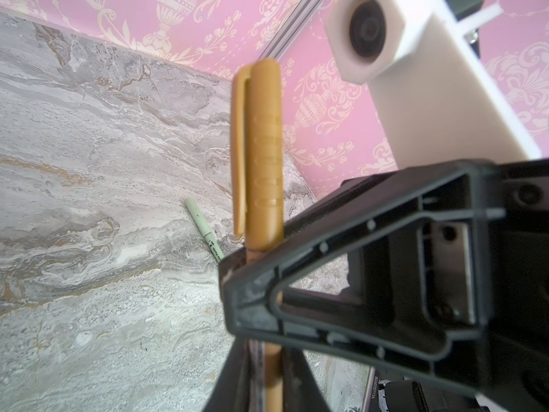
Query: Of the point at column 392, row 95 and the point at column 481, row 242, which lies nearer to the camera? Answer in a sentence.
Result: It looks like the point at column 481, row 242 is nearer.
Query: Compare the depth of the point at column 336, row 174 and the point at column 6, row 342. Which is farther? Answer in a sentence.
Result: I'd go with the point at column 336, row 174.
Query: How much depth separates the point at column 249, row 287 from the point at column 97, row 149? Use centimetres. Tell me briefly.
Result: 21.5 cm.
Query: what depth is the point at column 57, row 339 at
Use centimetres. Tell me briefly.
Result: 18.0 cm or so.
Query: Can you estimate how far the point at column 249, row 287 is from the point at column 392, row 95? Use centimetres. Tell me briefly.
Result: 9.4 cm or so.
